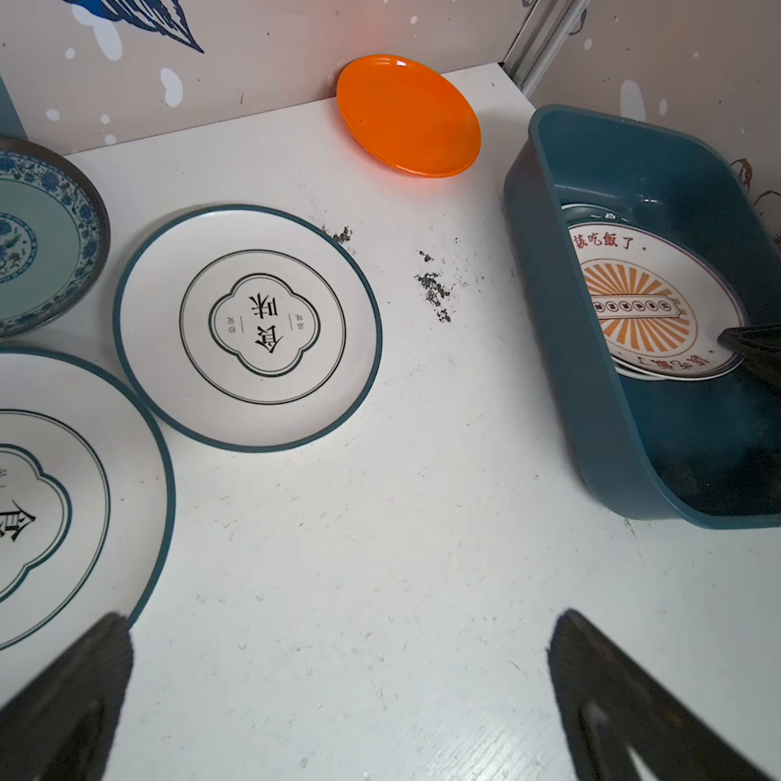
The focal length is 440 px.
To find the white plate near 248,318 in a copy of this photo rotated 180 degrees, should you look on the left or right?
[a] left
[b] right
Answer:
b
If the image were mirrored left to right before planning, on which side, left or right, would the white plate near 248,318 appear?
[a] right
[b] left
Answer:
a
